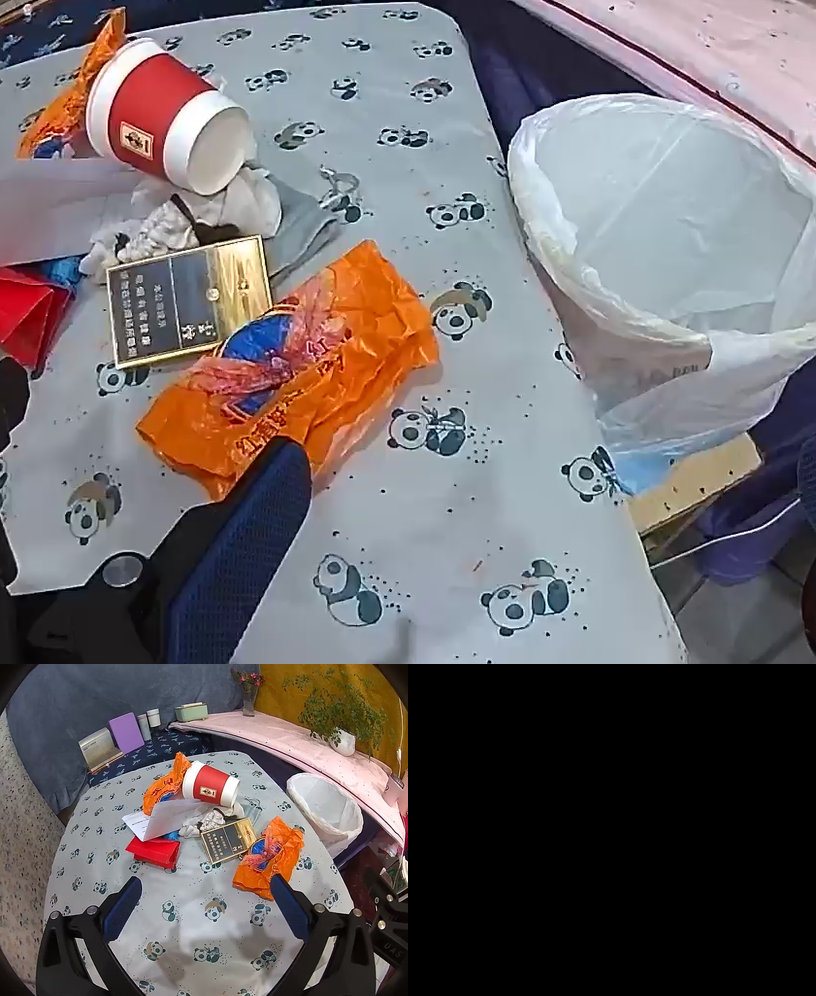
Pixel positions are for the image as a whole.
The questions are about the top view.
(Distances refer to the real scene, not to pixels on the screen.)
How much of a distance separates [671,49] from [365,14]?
30.8cm

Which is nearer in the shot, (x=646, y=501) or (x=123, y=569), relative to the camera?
(x=123, y=569)

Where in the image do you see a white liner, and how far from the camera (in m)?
(691,243), 0.496 m

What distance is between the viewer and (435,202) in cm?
37.0

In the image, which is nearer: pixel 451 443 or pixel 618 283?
pixel 451 443

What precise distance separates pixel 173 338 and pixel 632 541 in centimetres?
24.2

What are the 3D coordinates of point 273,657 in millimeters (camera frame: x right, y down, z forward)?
(-62, 131, 218)

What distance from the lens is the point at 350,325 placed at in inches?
11.84

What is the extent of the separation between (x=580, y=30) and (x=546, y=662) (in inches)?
20.19

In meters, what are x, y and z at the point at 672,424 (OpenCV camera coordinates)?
(0.156, 0.058, 0.333)

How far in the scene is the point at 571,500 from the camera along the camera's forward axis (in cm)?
25.3

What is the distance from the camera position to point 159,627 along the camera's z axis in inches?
2.73

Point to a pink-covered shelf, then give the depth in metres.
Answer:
(710, 10), 0.520 metres

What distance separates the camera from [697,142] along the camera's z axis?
0.432 meters

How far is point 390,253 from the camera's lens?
0.346 metres

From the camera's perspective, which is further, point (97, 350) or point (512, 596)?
point (97, 350)

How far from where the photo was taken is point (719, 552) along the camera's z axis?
81.9cm

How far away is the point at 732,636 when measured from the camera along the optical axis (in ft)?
2.678

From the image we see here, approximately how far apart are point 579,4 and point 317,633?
1.787 ft
